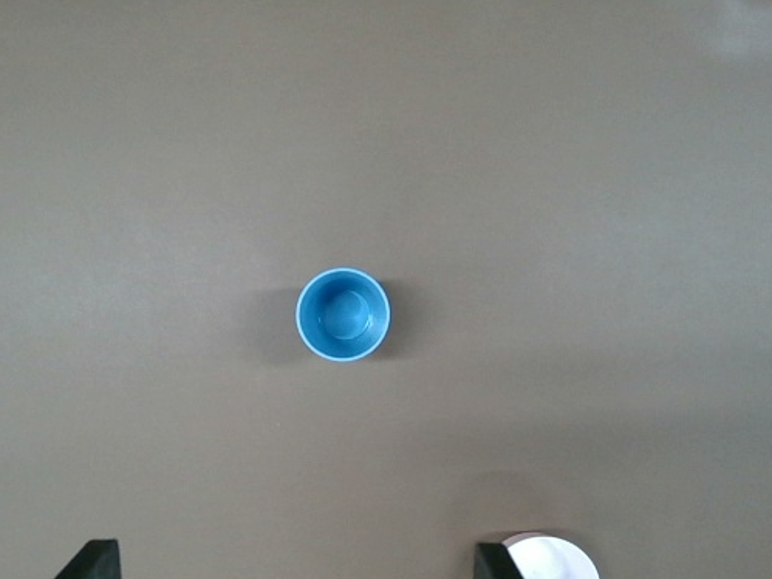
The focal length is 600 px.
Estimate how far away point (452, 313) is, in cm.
63.3
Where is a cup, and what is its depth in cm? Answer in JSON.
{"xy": [341, 310], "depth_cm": 61.6}
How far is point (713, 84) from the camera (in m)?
0.611
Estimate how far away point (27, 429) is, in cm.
65.4
